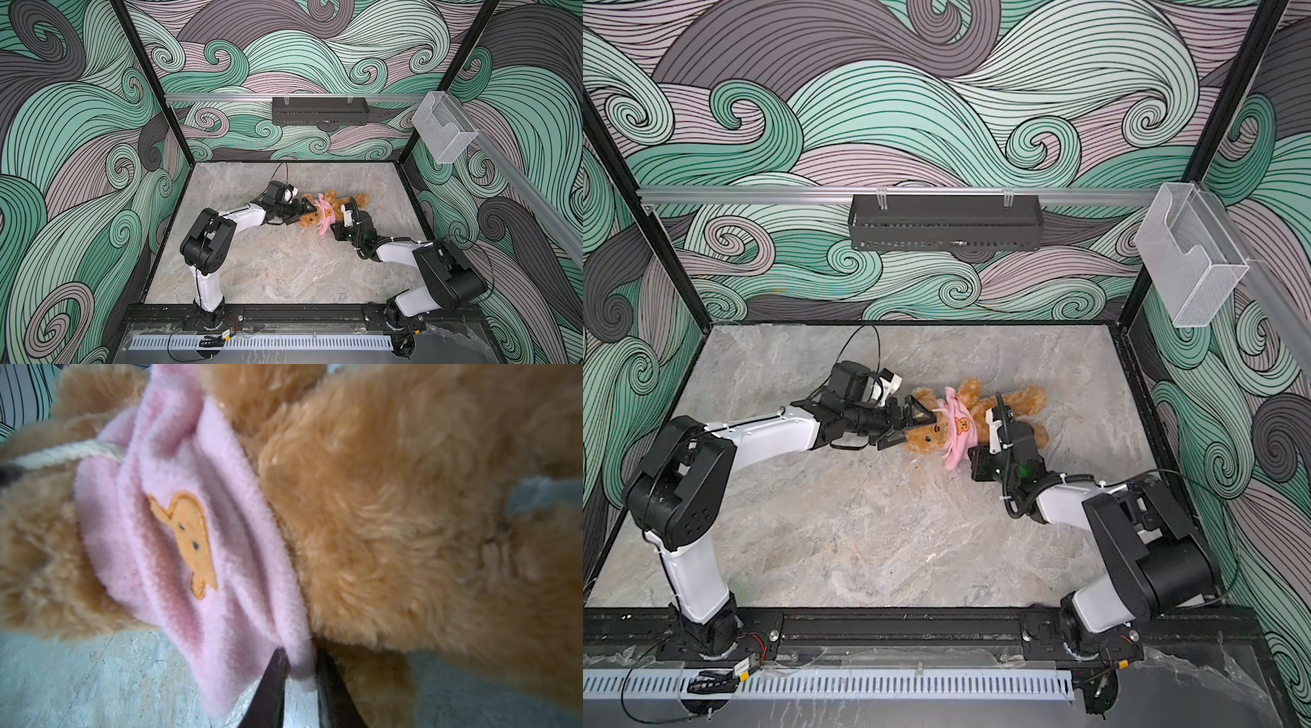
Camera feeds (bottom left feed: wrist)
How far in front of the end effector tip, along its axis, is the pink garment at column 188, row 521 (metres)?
0.008 metres.
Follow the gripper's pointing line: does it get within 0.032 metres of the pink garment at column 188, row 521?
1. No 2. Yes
1
